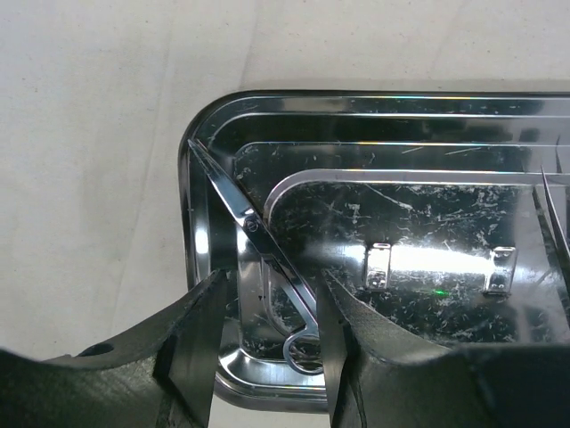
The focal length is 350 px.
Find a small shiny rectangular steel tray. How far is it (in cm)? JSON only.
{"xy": [403, 196], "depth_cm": 16.1}
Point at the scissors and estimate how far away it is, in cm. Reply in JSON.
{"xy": [299, 293], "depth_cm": 17.6}
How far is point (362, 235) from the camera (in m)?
0.17
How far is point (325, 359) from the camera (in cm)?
10.8
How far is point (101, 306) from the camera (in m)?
0.19
